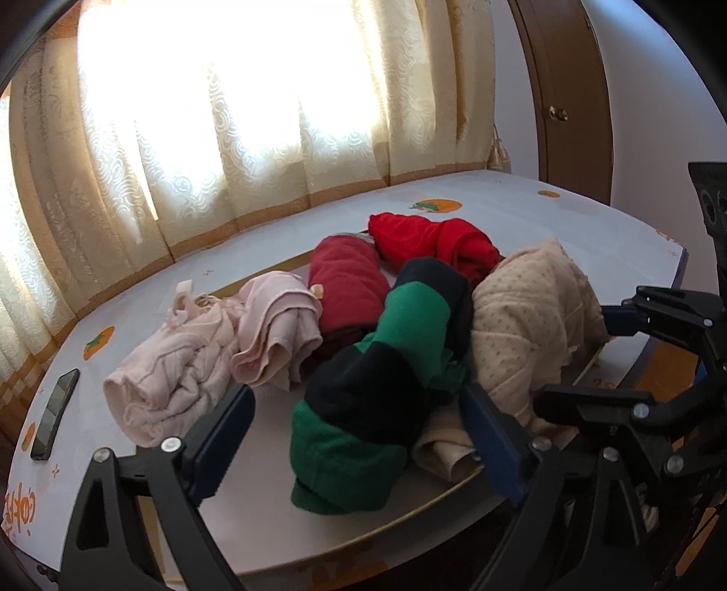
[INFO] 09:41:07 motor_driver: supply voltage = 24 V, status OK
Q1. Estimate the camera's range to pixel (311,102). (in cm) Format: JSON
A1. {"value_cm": 40.7}

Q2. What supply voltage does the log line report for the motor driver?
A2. The reported supply voltage is 24 V.

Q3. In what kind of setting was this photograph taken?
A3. It was taken indoors, in a room with a curtained window and a brown door.

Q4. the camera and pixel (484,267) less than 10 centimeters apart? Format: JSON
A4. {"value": false}

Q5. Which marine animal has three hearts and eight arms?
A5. The octopus

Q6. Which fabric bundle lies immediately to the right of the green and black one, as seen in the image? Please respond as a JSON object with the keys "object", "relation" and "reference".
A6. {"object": "beige dotted cloth", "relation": "next to", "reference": "green and black bundle"}

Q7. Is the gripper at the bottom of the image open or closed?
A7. It is open.

